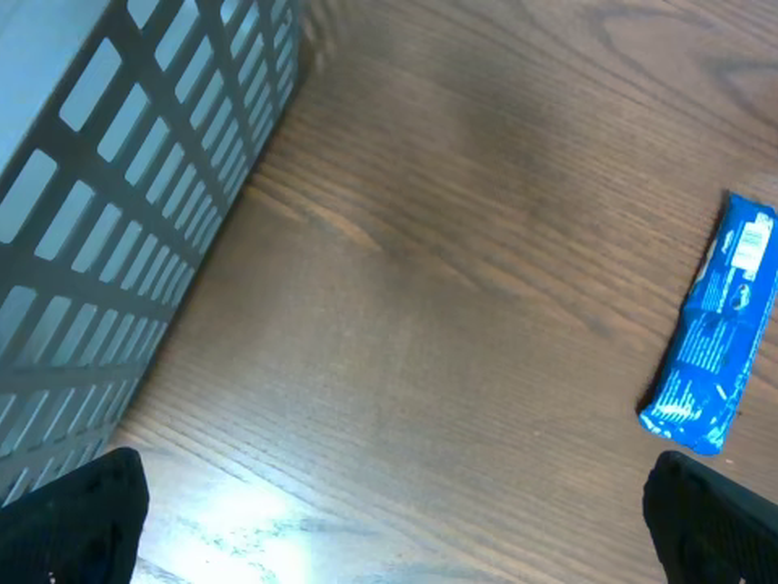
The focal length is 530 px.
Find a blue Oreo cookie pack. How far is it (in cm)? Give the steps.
Location: (725, 313)
Opposite edges: (676, 442), (771, 207)
Size in pixels = sqrt((771 - 676)^2 + (442 - 207)^2) = 253 px
Actual size ≈ 18.6 cm
Distance from the camera = focal length * actual size / size in pixels = 530 * 18.6 / 253 = 39.0 cm
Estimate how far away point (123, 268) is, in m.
0.217
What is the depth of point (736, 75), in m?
0.435
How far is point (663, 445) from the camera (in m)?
0.380
